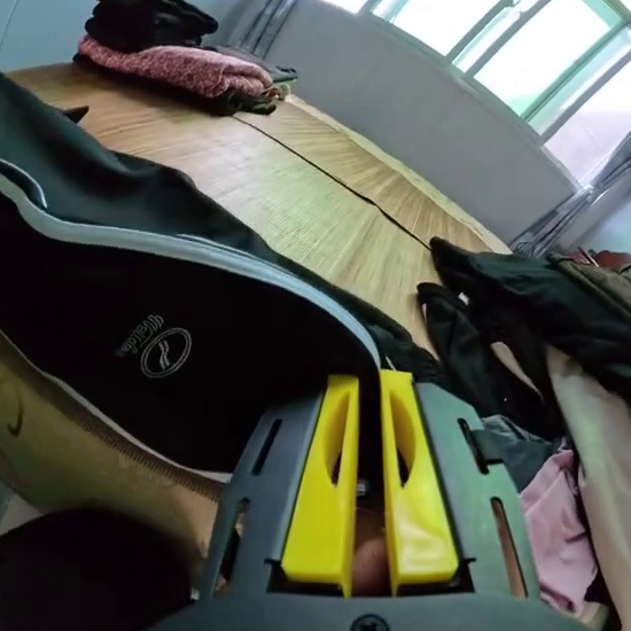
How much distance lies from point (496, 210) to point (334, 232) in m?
2.476

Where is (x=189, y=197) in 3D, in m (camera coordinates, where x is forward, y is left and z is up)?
(0.488, 0.199, 0.188)

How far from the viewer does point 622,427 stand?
403mm

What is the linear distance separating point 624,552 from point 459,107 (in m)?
2.975

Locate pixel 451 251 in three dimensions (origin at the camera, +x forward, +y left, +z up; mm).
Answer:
(951, -414, 214)

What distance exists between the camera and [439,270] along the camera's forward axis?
94.1 centimetres

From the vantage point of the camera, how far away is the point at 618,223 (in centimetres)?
207.5

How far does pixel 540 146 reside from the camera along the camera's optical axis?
7.185 feet

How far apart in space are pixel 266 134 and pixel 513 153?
2.309 meters

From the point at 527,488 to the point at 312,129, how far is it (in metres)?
1.615

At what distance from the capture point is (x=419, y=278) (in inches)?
32.84

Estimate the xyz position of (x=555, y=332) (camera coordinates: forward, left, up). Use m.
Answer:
(0.639, -0.577, -0.012)

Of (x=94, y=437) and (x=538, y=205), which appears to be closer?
(x=94, y=437)

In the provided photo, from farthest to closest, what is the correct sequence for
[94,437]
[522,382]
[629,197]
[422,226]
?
1. [629,197]
2. [422,226]
3. [522,382]
4. [94,437]

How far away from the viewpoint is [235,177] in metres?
0.737

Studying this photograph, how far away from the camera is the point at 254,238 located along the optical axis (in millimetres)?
507

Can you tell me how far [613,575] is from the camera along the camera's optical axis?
0.804 ft

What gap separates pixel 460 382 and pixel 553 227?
8.903 feet

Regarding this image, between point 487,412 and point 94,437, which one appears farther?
point 487,412

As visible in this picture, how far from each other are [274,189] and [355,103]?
7.349 feet

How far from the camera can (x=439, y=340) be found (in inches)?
25.07

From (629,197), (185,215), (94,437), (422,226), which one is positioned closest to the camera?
(94,437)
